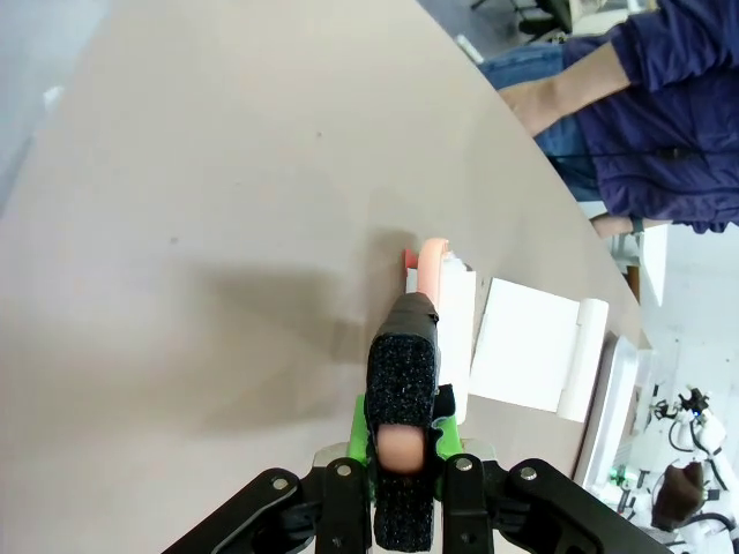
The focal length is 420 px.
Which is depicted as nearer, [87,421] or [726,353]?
[87,421]

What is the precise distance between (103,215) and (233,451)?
0.131m

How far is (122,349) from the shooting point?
0.156 meters

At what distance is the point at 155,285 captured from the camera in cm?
16.5

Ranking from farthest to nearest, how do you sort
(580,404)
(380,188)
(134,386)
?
(580,404) → (380,188) → (134,386)

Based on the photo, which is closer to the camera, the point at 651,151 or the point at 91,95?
the point at 91,95

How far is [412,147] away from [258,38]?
0.416ft

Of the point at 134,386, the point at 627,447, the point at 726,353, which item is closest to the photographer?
the point at 134,386

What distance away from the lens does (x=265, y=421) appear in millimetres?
209

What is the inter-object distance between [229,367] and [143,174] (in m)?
0.098

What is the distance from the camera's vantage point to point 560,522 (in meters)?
0.078

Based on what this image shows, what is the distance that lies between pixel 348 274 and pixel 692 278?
13.253 feet

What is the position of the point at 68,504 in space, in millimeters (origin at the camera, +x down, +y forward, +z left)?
(100, 134, 135)

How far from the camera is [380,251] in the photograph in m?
0.258

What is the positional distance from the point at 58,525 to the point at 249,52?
248 mm

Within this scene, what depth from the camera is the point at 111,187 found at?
0.148 m

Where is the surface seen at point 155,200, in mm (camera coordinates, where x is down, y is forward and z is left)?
(-36, 162, 92)

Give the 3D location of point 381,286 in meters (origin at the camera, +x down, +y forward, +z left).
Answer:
(0.002, 0.262, -0.008)

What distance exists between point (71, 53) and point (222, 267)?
123 mm

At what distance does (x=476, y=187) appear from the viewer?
1.077 ft

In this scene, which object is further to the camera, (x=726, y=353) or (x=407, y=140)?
(x=726, y=353)

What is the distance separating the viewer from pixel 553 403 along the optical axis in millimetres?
331

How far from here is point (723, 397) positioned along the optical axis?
2504 millimetres
